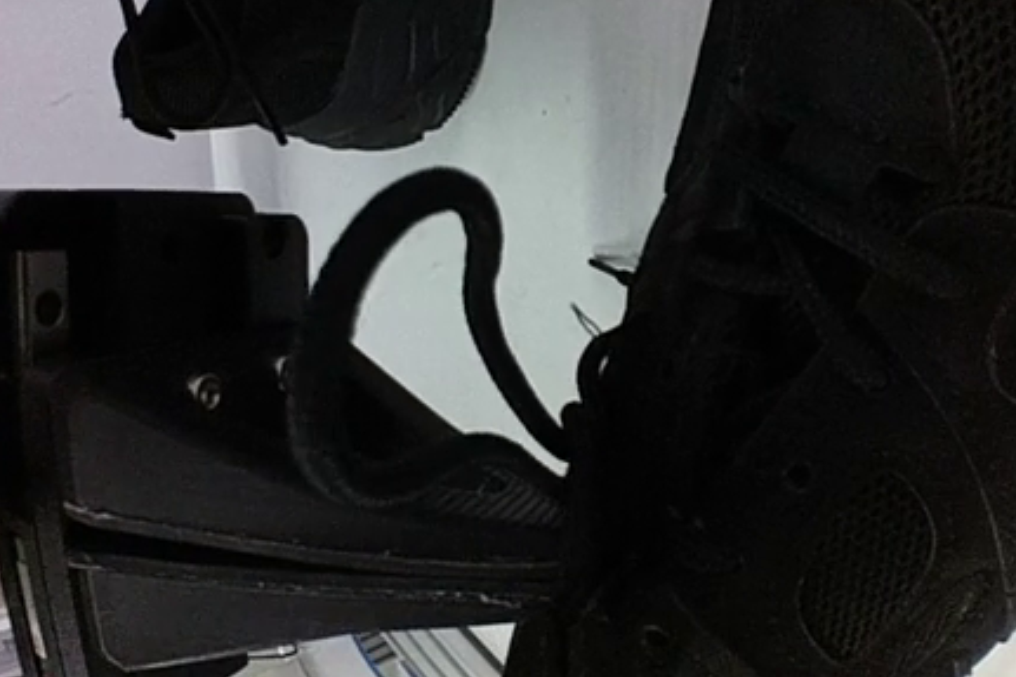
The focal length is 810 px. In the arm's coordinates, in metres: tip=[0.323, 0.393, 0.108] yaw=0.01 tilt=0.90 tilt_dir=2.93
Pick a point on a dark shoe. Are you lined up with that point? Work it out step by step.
Dark shoe: at (977, 239)
Going straight down, the gripper lands at: (673, 590)
Offset right in the image ≈ 0.024 m
Offset up in the image ≈ 0.051 m
Image right, in the arm's axes = (cos(yaw), sin(yaw)) = (cos(0.01), sin(0.01)) = (1.000, 0.010)
Image up, in the arm's axes = (-sin(yaw), cos(yaw)) = (-0.010, 1.000)
Move = offset right × image right + offset up × image up = 0.024 × (1.000, 0.010) + 0.051 × (-0.010, 1.000) = (0.023, 0.051) m
Goal = tip + move = (0.323, 0.393) + (0.023, 0.051) = (0.346, 0.444) m
Distance to move = √(0.023² + 0.051²) = 0.056 m
Lined up (within 0.02 m)? 0.056 ≥ 0.02, so no
